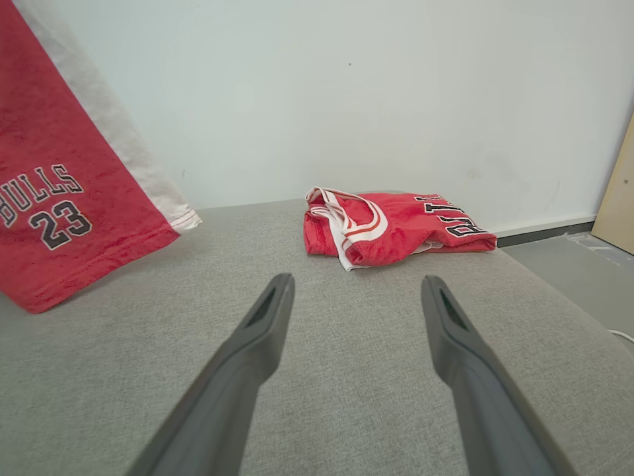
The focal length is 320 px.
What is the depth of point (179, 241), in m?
0.369
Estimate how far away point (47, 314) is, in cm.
25.9
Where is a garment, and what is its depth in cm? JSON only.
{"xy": [61, 203], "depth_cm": 26.6}
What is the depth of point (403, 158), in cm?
81.3
